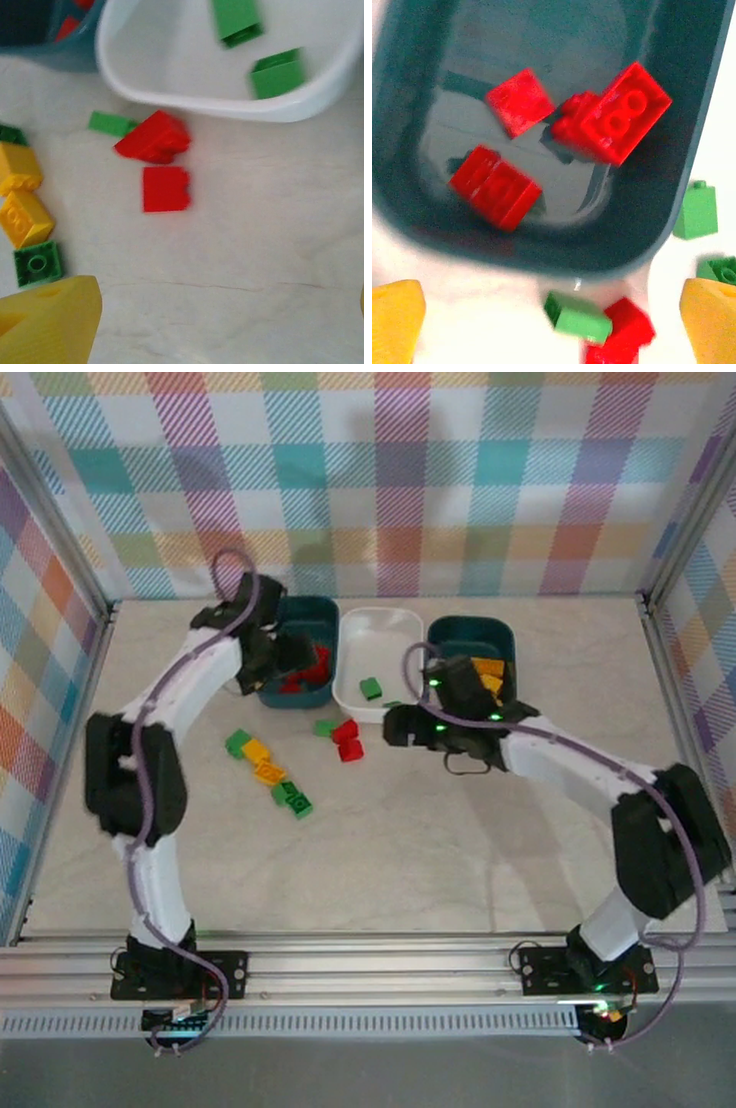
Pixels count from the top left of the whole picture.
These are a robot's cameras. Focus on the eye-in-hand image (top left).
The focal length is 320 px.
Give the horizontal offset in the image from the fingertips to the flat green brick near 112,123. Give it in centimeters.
8.6 centimeters left, approximately.
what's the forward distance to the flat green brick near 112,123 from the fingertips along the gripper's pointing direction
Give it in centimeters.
Roughly 15.9 centimeters ahead of the tips.
